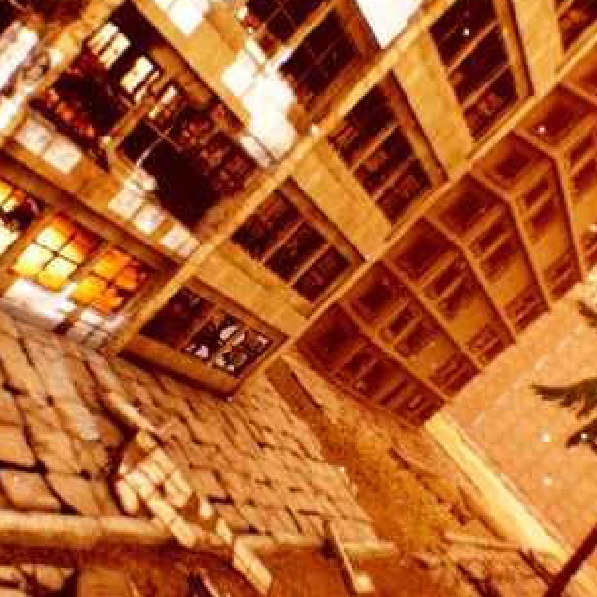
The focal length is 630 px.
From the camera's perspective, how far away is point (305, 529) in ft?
48.9

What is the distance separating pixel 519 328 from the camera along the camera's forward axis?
1681 inches

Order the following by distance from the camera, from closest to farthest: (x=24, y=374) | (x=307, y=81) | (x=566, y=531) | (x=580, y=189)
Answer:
(x=24, y=374)
(x=307, y=81)
(x=580, y=189)
(x=566, y=531)

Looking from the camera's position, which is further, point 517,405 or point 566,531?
point 517,405

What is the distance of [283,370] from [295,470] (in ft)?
30.1

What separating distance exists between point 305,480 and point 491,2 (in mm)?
12847

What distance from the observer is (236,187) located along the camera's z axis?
13362 mm

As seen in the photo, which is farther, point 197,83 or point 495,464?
point 495,464

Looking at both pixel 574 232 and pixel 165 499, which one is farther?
pixel 574 232

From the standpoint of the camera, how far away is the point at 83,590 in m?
6.70

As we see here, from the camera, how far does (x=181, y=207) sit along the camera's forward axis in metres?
16.7

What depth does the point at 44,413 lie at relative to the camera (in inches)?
403

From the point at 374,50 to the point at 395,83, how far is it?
113 cm

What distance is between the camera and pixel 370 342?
107 ft

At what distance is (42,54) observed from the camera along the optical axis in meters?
9.42

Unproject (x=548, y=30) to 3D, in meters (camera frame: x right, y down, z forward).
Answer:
(6.01, -6.33, 15.67)

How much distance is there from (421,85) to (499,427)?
189 feet

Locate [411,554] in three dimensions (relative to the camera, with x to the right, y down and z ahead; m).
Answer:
(3.56, 8.14, 19.18)

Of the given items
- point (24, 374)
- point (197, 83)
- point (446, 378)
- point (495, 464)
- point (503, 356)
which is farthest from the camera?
point (503, 356)

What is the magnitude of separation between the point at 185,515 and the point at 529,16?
13072 mm

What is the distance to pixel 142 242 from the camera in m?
12.8

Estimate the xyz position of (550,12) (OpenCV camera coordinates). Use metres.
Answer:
(5.90, -6.58, 15.30)

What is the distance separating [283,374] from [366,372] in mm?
9941
